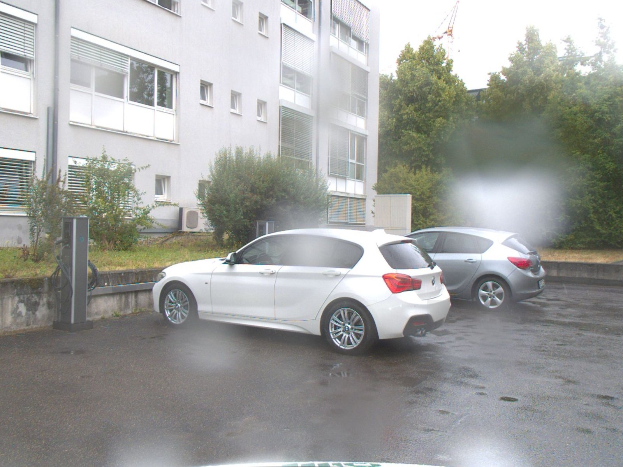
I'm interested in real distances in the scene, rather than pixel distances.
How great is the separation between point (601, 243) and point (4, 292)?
2215 centimetres

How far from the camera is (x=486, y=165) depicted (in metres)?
40.0

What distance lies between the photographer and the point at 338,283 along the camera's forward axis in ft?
25.0

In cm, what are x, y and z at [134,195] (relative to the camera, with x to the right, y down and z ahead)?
(-406, -83, 1436)

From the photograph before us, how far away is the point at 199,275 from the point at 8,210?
781 centimetres

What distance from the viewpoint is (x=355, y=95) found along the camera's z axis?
3106 centimetres

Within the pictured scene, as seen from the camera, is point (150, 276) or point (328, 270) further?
point (150, 276)

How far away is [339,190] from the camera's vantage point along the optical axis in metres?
29.8

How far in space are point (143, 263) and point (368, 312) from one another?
541 centimetres

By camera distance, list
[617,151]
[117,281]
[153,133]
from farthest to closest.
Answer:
[617,151] > [153,133] > [117,281]

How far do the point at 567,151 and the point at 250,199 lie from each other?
1485 centimetres

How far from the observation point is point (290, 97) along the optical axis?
2539 cm

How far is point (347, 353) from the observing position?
294 inches

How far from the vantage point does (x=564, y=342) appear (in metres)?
8.61

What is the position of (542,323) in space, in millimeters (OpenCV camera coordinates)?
(3805, 1414, 10447)

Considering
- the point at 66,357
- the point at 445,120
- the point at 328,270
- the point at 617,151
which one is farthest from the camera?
the point at 445,120

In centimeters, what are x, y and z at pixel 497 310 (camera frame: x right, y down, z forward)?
(346, 136, 1175)

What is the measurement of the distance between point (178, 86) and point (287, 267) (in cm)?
1279

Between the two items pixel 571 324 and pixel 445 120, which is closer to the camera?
pixel 571 324

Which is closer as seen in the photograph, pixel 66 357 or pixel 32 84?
pixel 66 357

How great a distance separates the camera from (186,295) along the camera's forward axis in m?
8.64

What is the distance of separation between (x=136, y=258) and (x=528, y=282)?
7399 millimetres

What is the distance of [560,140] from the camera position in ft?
87.7
